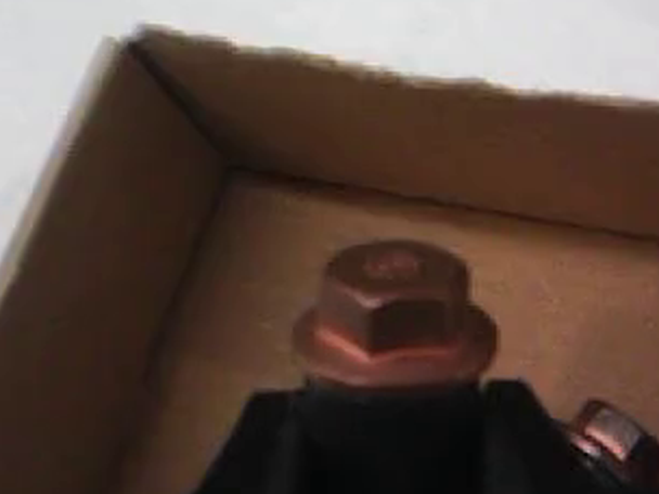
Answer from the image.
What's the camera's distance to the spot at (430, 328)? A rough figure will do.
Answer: 10 centimeters
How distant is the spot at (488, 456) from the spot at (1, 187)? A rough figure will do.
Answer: 19 centimeters
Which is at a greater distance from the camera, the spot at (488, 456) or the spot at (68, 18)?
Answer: The spot at (68, 18)
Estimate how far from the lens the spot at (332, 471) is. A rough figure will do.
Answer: 10 centimeters
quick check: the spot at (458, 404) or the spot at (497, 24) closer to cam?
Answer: The spot at (458, 404)
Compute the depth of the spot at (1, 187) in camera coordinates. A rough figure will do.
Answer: 26 centimeters
